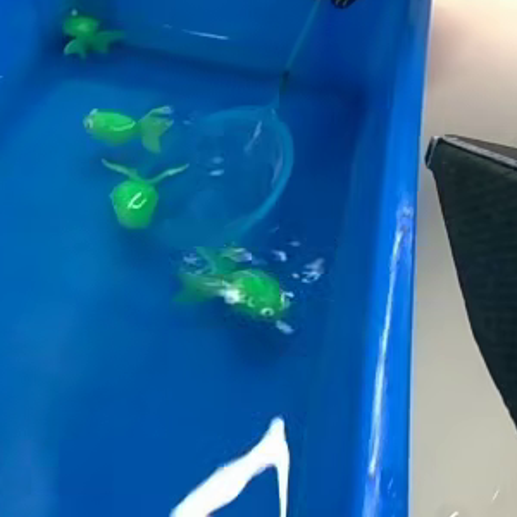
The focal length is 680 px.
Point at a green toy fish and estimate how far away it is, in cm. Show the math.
Position in the image: (109, 126)
Edge pixels: (87, 130), (166, 130)
Size in pixels = 166 − 87 = 79 px
Actual size ≈ 3.5 cm
Distance from the camera = focal length × actual size / size in pixels = 680 × 3.5 / 79 = 30.1 cm
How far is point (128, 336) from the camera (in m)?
0.220
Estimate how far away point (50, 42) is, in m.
0.350
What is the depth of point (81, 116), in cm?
31.3
